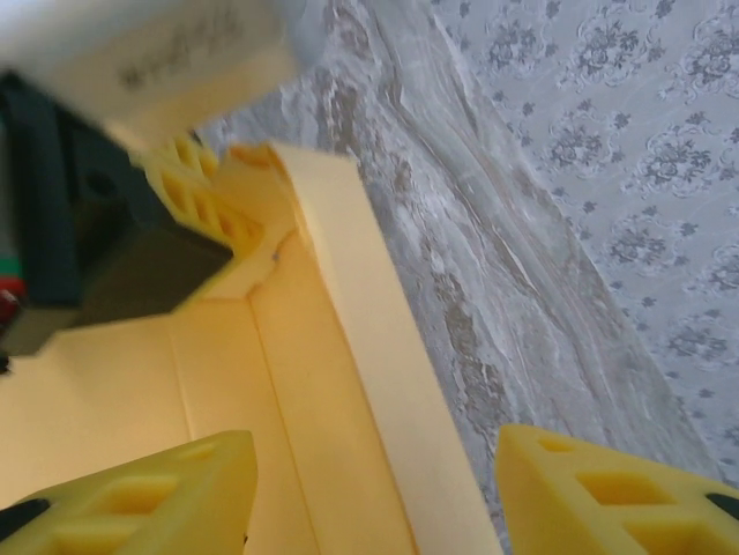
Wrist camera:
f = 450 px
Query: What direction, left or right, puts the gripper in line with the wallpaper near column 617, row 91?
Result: right
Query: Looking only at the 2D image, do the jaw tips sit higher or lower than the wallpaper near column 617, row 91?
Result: lower
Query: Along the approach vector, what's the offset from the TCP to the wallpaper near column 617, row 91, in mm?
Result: 354
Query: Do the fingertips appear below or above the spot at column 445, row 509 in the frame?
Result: above
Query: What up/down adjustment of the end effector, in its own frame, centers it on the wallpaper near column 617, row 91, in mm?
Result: up: 52
